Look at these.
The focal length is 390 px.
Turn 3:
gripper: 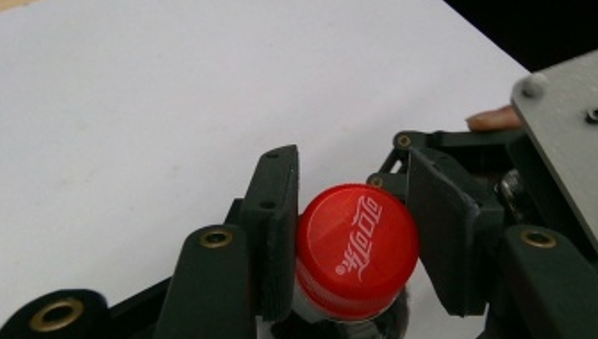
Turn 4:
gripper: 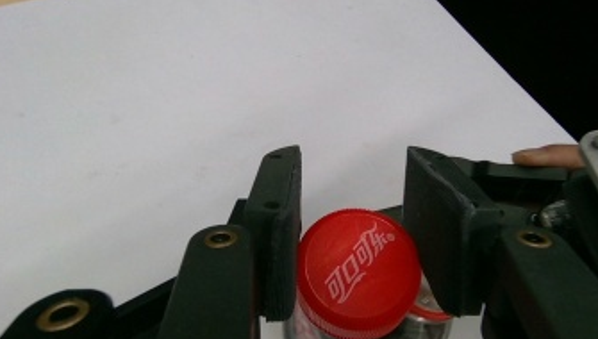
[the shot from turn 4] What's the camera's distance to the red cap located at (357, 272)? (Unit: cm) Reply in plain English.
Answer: By my estimate, the red cap located at (357, 272) is 9.0 cm from the camera.
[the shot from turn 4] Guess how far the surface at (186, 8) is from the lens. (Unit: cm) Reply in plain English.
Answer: Looking through the camera, the surface at (186, 8) is about 39.0 cm away.
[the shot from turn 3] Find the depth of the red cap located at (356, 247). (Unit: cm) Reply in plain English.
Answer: From the lens, the red cap located at (356, 247) is about 9.3 cm away.
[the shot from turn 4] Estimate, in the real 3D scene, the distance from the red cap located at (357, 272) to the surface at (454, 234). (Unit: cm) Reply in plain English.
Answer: A straight line from the red cap located at (357, 272) to the surface at (454, 234) would be 2.4 cm long.
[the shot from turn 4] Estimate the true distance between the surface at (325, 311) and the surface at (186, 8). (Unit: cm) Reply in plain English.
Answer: The vector from the surface at (325, 311) to the surface at (186, 8) has a length of 37.6 cm.
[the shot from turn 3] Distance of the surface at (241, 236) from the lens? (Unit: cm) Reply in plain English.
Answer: The surface at (241, 236) sits 7.6 cm from the camera.
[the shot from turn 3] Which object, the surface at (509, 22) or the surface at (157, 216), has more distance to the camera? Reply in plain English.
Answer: As for the surface at (509, 22) and the surface at (157, 216), the farther away is the surface at (509, 22).
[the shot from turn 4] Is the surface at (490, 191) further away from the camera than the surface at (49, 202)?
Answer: No.
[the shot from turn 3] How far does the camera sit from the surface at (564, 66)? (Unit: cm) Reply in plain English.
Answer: The camera is separated from the surface at (564, 66) by 10.5 cm.
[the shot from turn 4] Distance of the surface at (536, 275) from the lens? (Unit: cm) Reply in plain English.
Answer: From where the picture was taken, the surface at (536, 275) is about 6.1 cm away.
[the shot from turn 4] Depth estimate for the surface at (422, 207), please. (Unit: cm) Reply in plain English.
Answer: The surface at (422, 207) lies at roughly 9.5 cm from the camera.
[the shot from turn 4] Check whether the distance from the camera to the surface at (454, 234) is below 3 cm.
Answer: No.
